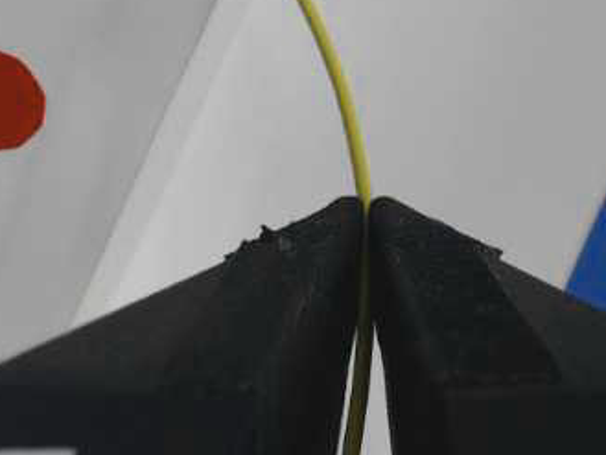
What's the camera depth reading for the spot at pixel (487, 221)?
Options: 5.5 cm | 13.9 cm | 22.2 cm | 8.8 cm

22.2 cm

Is the spot at pixel (102, 251) in excess of 10 cm from the lens?
Options: Yes | No

Yes

Taking the spot at pixel (326, 247) as the closer one, how much farther is the spot at pixel (371, 448)?
Options: 1.0 cm | 2.1 cm | 9.6 cm | 4.5 cm

9.6 cm

Seen from the camera, which is farther off, the spot at pixel (492, 260) or the spot at pixel (500, 238)?
Options: the spot at pixel (500, 238) | the spot at pixel (492, 260)

the spot at pixel (500, 238)

Estimate the distance from the camera to the spot at pixel (531, 129).
Options: 47.4 cm | 21.9 cm

21.9 cm

